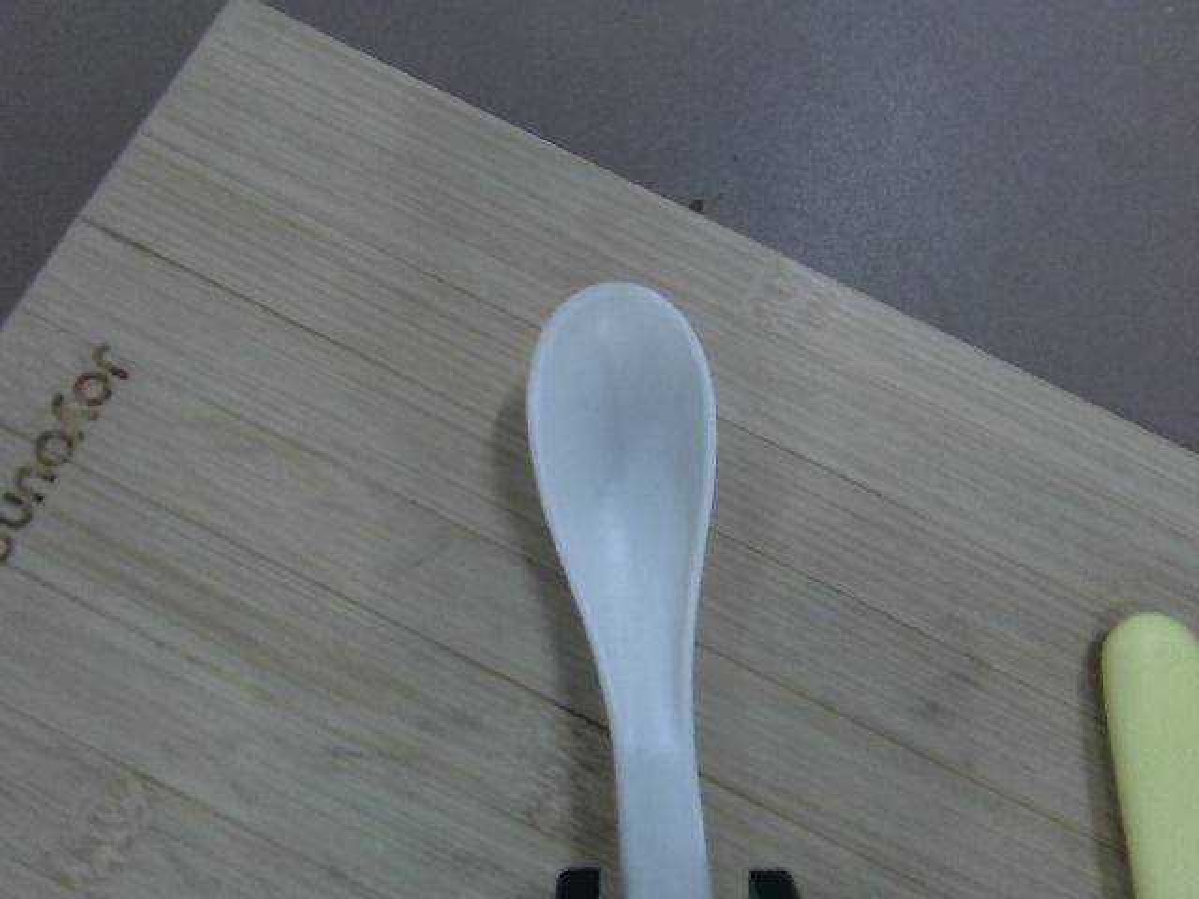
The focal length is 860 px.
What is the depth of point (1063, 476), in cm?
19.0
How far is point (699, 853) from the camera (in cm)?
15.0
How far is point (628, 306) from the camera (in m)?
0.168
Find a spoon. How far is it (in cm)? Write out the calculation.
Position in the image: (622, 407)
Opposite edges: (621, 283), (621, 858)
Size in the image = 858 - 283 = 575 px
Actual size ~ 10.5 cm
Depth = focal length * actual size / size in the image = 860 * 10.5 / 575 = 15.7 cm
